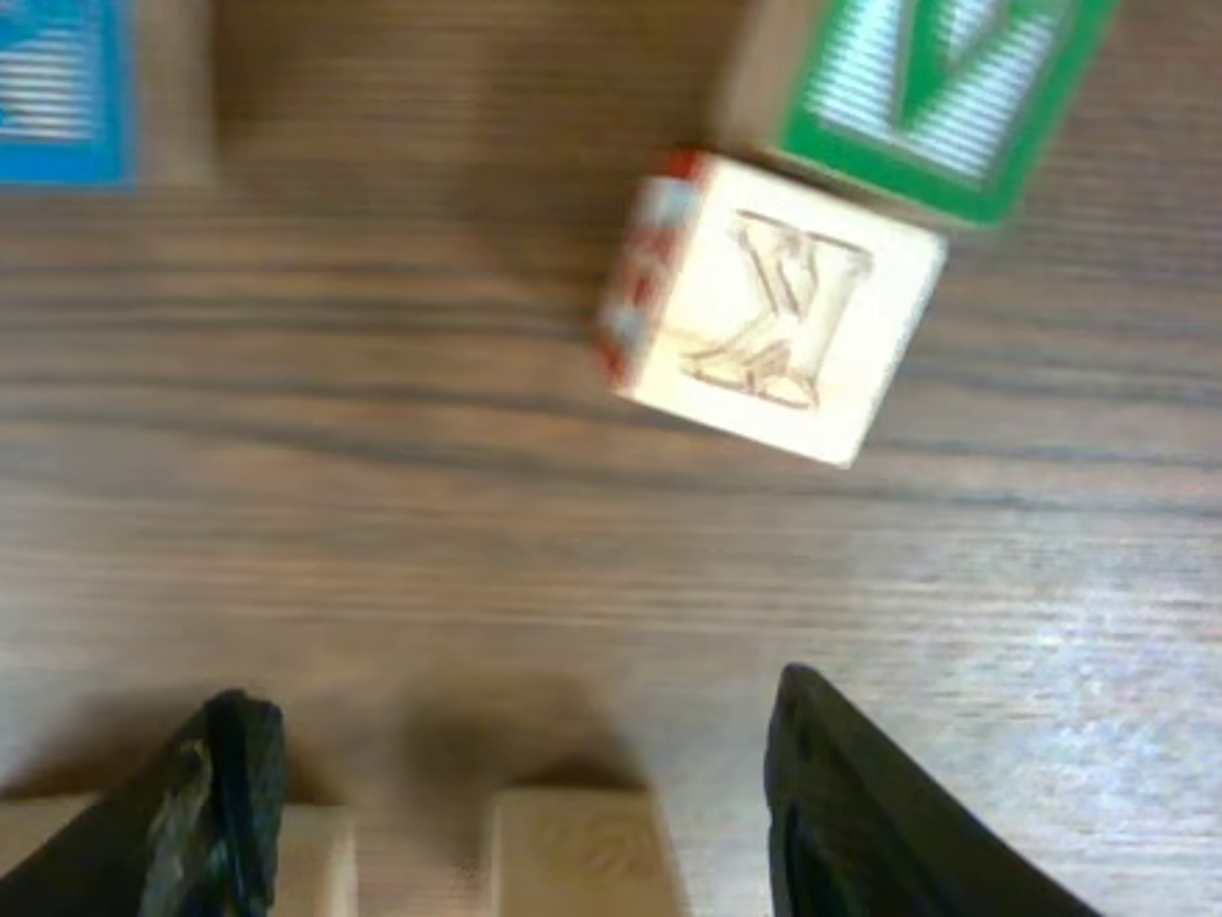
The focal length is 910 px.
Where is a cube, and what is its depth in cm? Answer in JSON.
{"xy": [581, 862], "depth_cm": 14.6}
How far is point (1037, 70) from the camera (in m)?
0.101
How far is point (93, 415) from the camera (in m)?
0.143
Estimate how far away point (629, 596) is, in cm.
15.2
